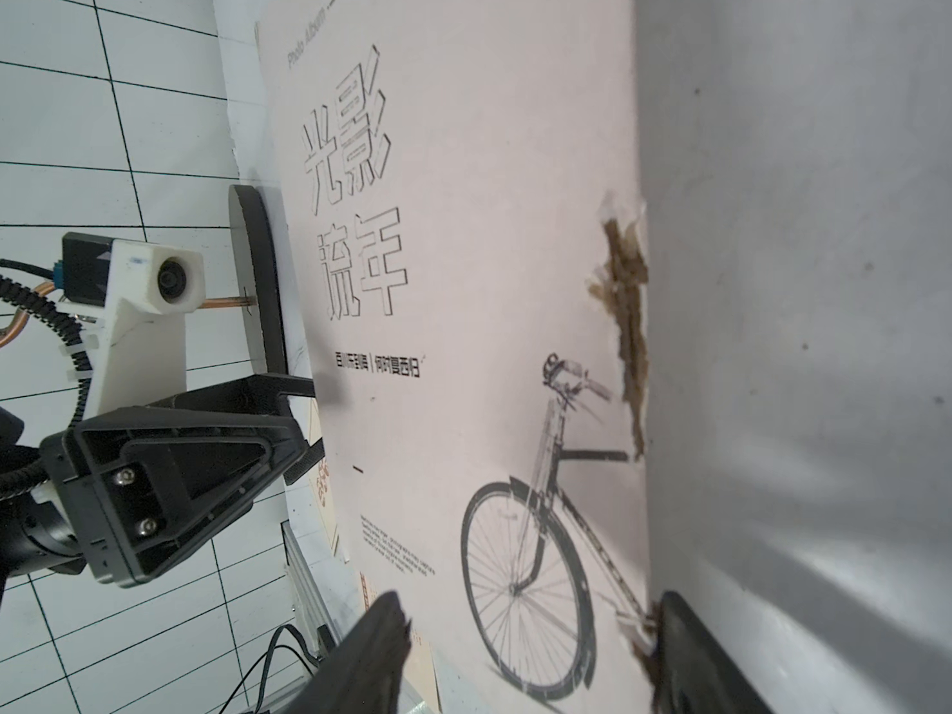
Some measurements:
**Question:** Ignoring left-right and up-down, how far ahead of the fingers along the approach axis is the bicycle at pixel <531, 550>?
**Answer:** 1.7 centimeters

